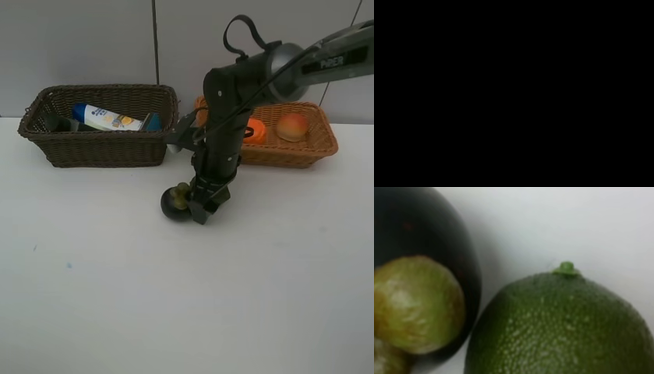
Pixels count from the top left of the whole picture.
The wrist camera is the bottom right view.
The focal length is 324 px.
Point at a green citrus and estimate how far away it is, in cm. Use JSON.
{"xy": [561, 345], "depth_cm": 7.7}
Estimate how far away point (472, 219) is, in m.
0.122
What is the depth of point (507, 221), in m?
0.123
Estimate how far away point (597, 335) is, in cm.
7.7
